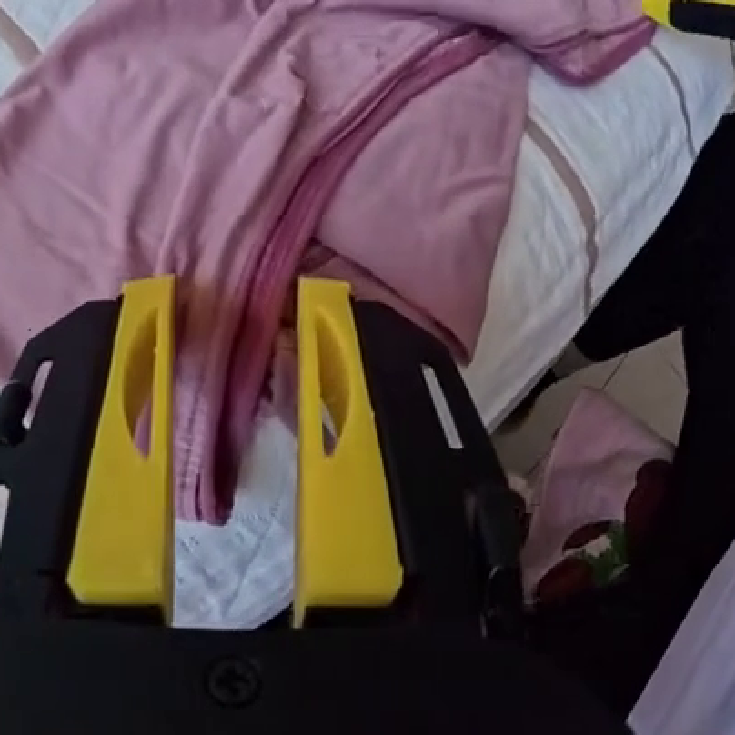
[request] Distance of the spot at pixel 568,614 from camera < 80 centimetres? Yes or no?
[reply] Yes
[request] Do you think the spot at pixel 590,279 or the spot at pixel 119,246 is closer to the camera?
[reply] The spot at pixel 119,246
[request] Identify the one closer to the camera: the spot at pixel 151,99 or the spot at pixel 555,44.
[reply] The spot at pixel 151,99
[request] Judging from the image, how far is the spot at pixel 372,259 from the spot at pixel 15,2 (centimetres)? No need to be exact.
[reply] 27 centimetres
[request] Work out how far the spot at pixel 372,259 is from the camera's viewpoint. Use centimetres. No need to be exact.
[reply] 21 centimetres
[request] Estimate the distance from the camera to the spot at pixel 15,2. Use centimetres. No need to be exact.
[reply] 20 centimetres
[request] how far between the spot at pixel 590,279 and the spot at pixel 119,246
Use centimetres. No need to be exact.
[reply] 27 centimetres
